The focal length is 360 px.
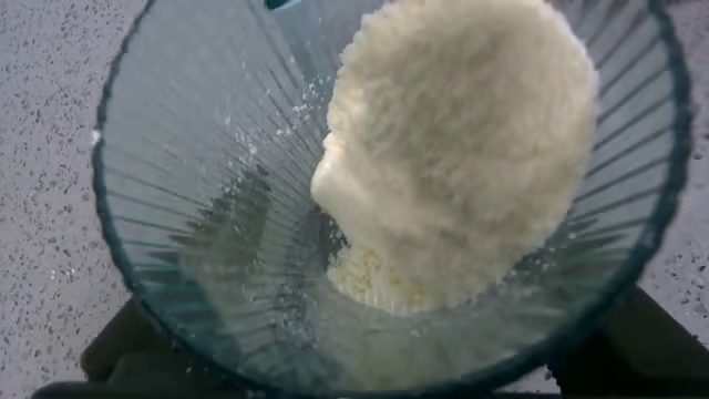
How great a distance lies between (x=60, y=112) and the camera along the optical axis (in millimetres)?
213

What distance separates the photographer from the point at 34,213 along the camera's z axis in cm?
19.7

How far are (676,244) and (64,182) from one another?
289 mm

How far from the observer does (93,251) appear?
182mm

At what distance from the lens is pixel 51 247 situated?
0.188 metres

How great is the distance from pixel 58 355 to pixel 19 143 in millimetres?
130

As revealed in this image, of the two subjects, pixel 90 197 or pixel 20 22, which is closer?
pixel 90 197

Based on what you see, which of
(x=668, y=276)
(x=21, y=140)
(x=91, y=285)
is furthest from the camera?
(x=21, y=140)

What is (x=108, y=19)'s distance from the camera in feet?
0.742

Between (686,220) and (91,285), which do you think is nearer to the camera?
(686,220)

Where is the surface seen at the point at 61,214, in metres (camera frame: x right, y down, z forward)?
(-0.156, 0.009, 0.193)

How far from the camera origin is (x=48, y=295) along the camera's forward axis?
0.592 ft

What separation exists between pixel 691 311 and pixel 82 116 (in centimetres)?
30.3

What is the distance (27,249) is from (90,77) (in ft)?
0.348

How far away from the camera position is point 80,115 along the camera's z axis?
0.685 ft

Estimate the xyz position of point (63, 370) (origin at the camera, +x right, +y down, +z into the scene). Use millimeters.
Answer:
(-134, 82, 168)

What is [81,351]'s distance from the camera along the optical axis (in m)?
0.169
